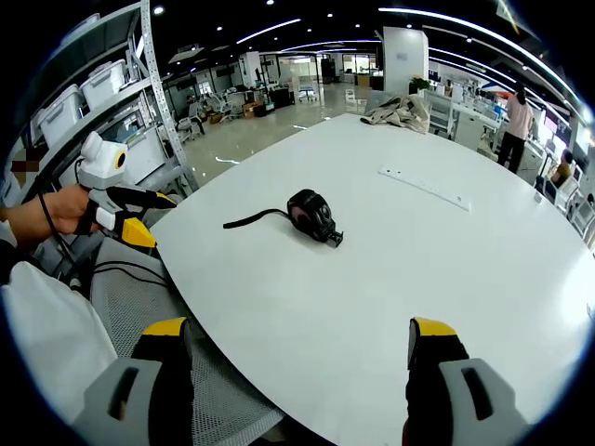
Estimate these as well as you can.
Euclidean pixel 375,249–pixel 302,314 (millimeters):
177
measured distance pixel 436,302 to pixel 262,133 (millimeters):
3414
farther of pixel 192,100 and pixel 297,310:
pixel 192,100
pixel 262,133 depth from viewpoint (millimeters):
3038
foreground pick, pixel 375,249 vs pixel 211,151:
pixel 375,249
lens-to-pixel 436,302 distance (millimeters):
256
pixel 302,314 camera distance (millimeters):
282
